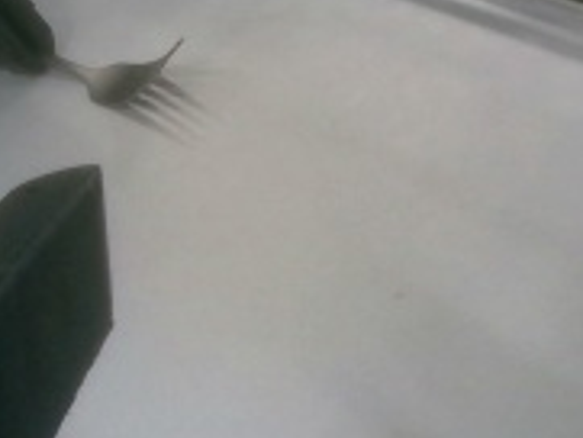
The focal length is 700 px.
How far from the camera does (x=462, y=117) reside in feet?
0.744

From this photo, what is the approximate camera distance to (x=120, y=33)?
0.303 m

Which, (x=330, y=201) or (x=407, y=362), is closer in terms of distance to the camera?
(x=407, y=362)

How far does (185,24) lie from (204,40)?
0.056 ft

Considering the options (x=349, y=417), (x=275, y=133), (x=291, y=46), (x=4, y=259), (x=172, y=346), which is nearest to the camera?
(x=4, y=259)

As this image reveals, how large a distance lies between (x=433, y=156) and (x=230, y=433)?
103mm

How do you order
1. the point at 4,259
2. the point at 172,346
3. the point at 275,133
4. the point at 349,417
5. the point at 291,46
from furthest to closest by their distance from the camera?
the point at 291,46 → the point at 275,133 → the point at 172,346 → the point at 349,417 → the point at 4,259

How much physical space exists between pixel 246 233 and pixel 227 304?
2.5 centimetres

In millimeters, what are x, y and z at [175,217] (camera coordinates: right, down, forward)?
(-39, -1, 236)

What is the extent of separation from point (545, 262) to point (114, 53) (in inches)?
7.78

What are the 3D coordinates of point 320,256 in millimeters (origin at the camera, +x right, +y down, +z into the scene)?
(9, 11, 213)

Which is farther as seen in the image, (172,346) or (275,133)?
(275,133)

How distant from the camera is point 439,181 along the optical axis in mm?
216

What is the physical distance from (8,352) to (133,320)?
0.498 ft

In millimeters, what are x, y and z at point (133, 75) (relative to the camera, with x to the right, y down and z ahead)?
(-65, -59, 284)

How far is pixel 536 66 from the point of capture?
0.230m

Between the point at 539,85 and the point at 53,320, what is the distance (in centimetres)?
19.0

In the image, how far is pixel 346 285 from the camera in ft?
0.673

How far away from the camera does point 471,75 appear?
235mm

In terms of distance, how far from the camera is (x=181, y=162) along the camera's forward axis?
25.0 centimetres

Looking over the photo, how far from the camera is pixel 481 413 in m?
0.175

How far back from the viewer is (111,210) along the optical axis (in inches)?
9.70
